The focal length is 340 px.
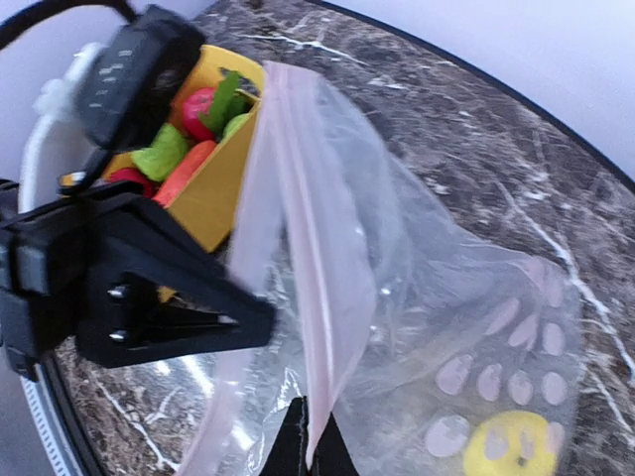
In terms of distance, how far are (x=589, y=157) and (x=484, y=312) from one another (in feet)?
0.768

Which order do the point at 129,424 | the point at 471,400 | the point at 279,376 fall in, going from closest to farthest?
the point at 471,400 < the point at 279,376 < the point at 129,424

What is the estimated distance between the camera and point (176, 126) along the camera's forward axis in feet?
1.374

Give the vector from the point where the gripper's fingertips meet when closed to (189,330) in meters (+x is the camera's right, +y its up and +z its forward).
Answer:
(-0.050, 0.013, 0.039)

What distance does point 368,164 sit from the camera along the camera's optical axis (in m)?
0.355

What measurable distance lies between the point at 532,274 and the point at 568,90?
0.748ft

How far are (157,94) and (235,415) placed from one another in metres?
0.302

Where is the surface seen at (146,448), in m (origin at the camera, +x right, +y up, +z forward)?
(-0.190, -0.247, 0.316)

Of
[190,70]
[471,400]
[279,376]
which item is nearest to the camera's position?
[190,70]

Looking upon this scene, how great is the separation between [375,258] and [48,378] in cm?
51.1

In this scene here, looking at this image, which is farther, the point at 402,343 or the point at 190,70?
the point at 402,343

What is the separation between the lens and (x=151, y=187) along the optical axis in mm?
402

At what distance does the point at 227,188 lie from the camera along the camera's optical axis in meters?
0.315

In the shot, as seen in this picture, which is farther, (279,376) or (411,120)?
(411,120)

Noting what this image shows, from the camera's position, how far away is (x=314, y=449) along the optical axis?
0.068m

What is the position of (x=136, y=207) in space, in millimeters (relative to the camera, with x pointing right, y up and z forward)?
(-72, 13, 130)

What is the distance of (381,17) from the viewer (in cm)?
46.7

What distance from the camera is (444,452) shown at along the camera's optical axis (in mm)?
243

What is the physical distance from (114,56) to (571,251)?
38.5 cm

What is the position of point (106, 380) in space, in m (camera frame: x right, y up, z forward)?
(-0.261, -0.184, 0.361)

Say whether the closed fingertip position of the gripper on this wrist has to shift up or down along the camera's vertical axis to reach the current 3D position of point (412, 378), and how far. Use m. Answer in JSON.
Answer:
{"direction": "down", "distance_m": 0.074}

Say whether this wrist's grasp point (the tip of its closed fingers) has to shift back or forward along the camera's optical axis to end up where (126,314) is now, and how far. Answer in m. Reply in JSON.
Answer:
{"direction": "forward", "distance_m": 0.024}

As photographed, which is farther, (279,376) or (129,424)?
(129,424)

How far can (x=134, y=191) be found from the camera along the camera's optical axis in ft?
0.542

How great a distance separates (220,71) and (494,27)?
346 millimetres

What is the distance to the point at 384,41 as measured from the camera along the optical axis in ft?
1.419

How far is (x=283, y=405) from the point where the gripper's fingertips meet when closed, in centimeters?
23.0
